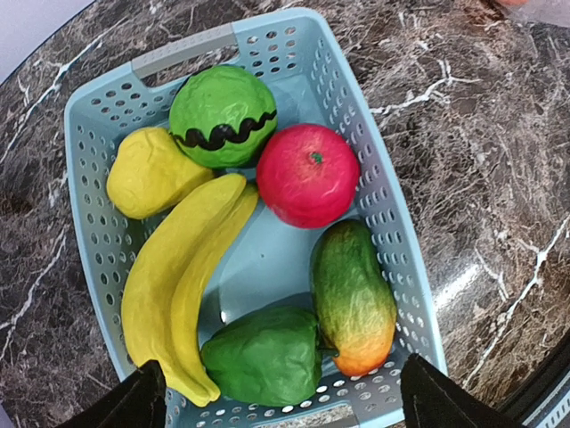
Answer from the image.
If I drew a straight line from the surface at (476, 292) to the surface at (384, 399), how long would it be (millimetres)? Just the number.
145

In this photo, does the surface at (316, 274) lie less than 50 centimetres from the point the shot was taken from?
yep

